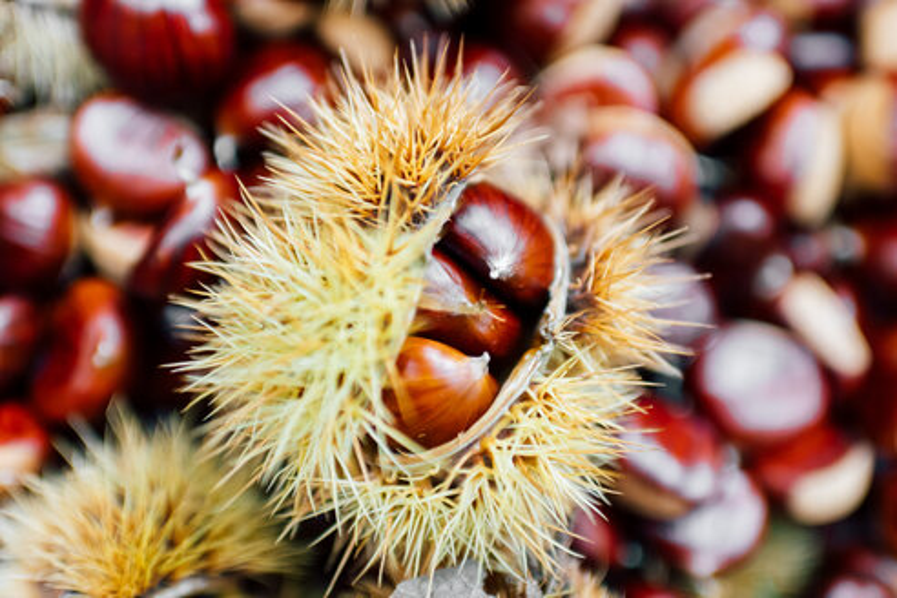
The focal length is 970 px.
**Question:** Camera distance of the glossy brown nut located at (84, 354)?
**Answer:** 7.6 in

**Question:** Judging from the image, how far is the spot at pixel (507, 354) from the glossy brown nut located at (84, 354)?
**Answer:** 3.4 in

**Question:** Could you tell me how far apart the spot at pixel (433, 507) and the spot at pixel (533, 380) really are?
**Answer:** 1.1 in

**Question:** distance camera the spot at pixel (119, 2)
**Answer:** 7.4 in

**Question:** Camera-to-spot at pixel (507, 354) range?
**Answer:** 6.7 in

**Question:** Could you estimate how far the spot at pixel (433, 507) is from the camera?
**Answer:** 6.4 in

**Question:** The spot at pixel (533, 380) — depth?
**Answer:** 6.5 in

